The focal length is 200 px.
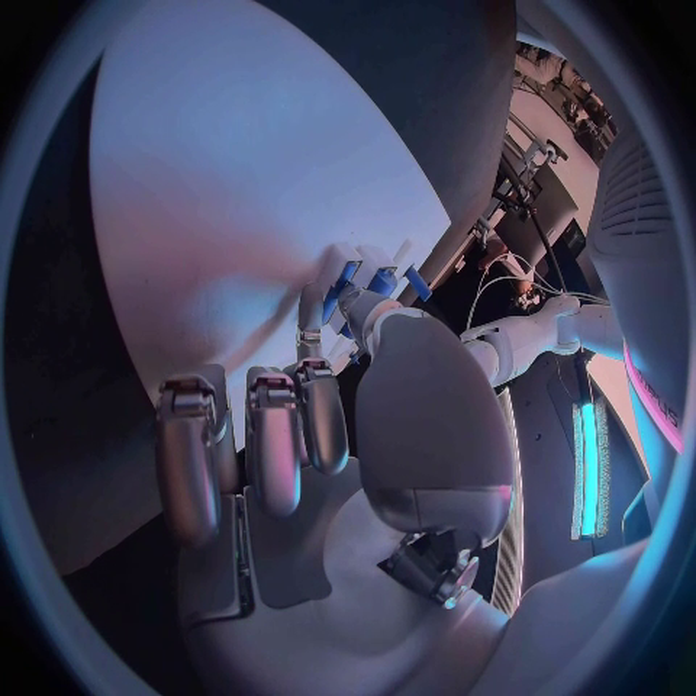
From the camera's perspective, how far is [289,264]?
10.3cm

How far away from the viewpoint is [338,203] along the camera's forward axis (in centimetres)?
9.5

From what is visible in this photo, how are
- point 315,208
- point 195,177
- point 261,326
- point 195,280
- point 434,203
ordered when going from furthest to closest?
point 434,203 > point 261,326 > point 315,208 > point 195,280 > point 195,177

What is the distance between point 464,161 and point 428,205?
0.081m

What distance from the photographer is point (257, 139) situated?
0.046 m

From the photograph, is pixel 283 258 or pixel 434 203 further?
pixel 434 203

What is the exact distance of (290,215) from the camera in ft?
0.262

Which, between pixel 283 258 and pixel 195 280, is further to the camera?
pixel 283 258

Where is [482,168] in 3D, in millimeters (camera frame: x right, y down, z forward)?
(229, -236, 220)

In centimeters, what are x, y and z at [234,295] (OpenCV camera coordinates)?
(-5.4, -2.1, 8.7)

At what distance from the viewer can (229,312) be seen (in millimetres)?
92

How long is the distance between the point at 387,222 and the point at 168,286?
0.151m

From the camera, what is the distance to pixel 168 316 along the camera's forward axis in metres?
0.063

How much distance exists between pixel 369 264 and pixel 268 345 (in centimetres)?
9.1

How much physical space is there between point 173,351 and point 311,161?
9.5cm

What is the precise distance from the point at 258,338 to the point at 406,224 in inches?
6.22

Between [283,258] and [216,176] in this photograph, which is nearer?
[216,176]

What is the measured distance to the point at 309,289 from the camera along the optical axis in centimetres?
12.4

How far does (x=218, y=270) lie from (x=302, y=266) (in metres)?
0.052

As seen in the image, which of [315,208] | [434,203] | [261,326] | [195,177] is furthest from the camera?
[434,203]

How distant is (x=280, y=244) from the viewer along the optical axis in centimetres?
8.8

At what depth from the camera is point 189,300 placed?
67mm

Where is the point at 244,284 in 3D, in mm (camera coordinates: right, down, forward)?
(-48, -25, 88)
